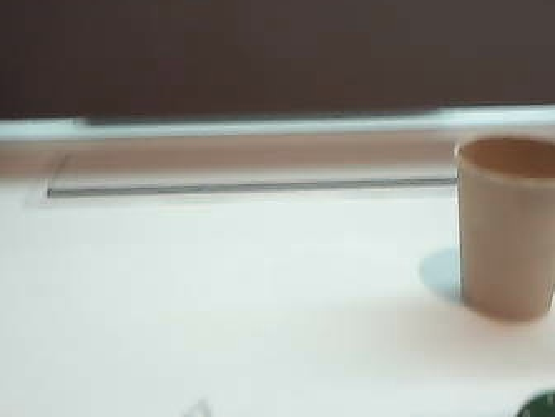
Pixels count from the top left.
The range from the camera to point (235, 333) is 44.3 cm.
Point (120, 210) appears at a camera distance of 59.4 cm.
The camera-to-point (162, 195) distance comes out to 61.9 cm.
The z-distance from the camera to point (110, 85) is 69.9 cm.
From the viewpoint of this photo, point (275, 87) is 70.5 cm away.
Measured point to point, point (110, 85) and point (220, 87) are 10.2 cm apart.
